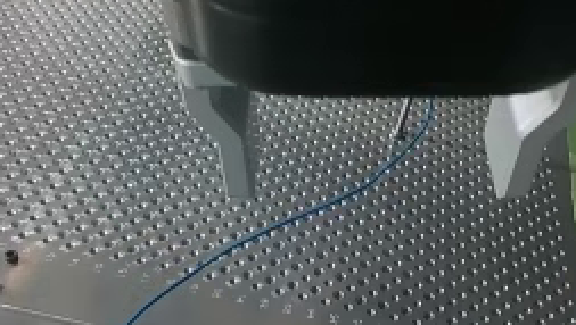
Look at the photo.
Let me know the depth of the surface at (x=221, y=278).
1. 31.0 cm
2. 58.8 cm
-> 2.
In terms of depth, which comes first from the camera: the surface at (x=556, y=169) or the surface at (x=424, y=264)?
1. the surface at (x=424, y=264)
2. the surface at (x=556, y=169)
-> 1.
I need to know which of the surface at (x=201, y=246) and the surface at (x=458, y=101) is farther from the camera.
1. the surface at (x=201, y=246)
2. the surface at (x=458, y=101)
-> 2.
